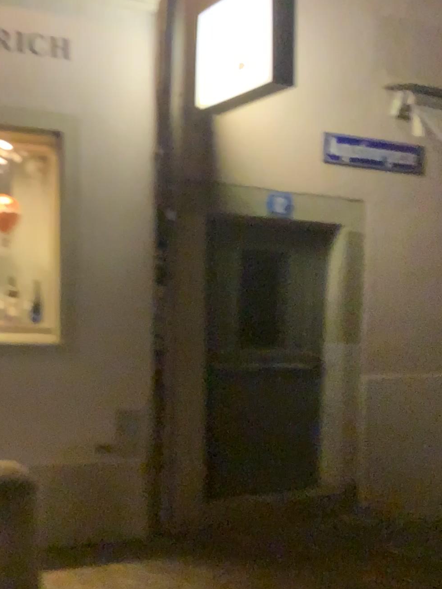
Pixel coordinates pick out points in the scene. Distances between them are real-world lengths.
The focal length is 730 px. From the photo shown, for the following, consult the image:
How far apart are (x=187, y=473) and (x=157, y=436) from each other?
37 cm

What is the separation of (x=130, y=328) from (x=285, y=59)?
1.82 meters

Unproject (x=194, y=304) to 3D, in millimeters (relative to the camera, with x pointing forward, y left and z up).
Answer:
(4814, 177, -70)

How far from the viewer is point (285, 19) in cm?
419

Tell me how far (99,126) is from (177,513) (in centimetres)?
252

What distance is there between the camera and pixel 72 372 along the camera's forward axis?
171 inches

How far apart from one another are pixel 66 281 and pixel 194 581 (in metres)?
1.87

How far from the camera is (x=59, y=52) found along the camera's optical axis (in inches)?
172

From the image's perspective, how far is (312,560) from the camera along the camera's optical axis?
13.6 feet

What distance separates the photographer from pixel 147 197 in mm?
4610

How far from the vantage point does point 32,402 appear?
4.25m

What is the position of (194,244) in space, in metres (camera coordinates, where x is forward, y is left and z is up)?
(4.81, 0.18, 0.33)

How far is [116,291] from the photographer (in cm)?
449

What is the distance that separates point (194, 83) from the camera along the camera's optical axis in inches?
175

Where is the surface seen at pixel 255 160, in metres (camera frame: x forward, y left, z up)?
(4.98, -0.23, 0.90)

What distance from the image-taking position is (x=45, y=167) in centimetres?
442
